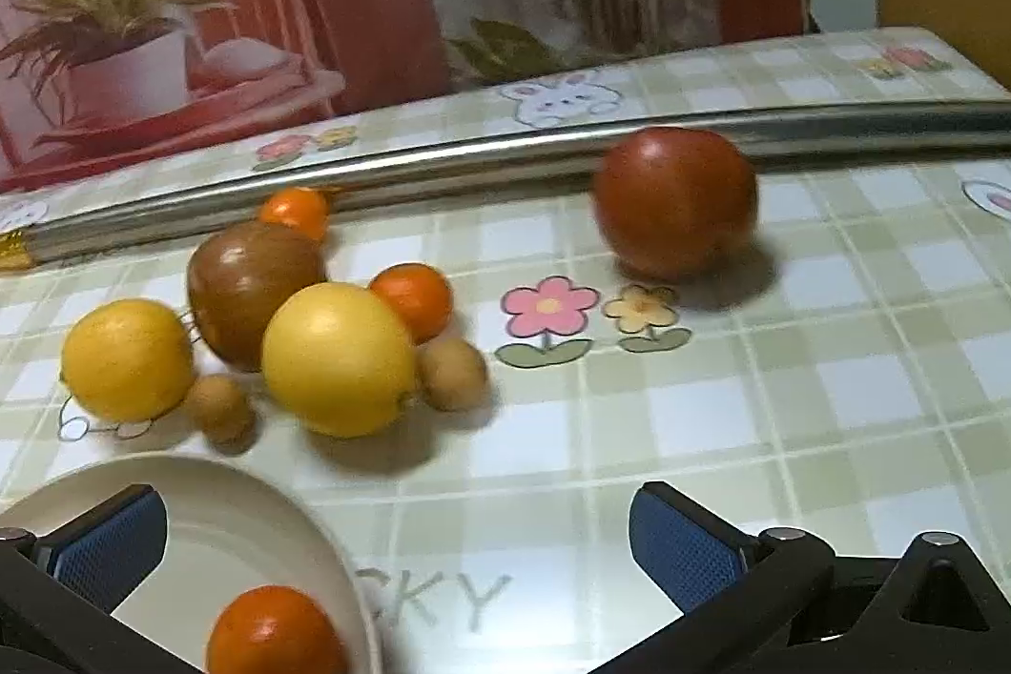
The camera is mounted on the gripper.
**Question:** If you index the photo as a matrix with rows counted from the top, does the brown fruit located at [677, 195] sit in an earlier row than the yellow lemon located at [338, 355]?
**Answer:** yes

**Question:** If the photo is trimmed a little at a time from the top, which of the brown fruit located at [677, 195] or the yellow lemon gets cut off first?
**Answer:** the brown fruit

**Question:** In the camera image, which way does the gripper travel when it goes straight from the yellow lemon over to the brown fruit located at [677, 195]: left or right?
**Answer:** right

**Question:** If I want a cropped picture showing the brown fruit located at [677, 195] without the yellow lemon, should I cut from the left or right side?
**Answer:** left

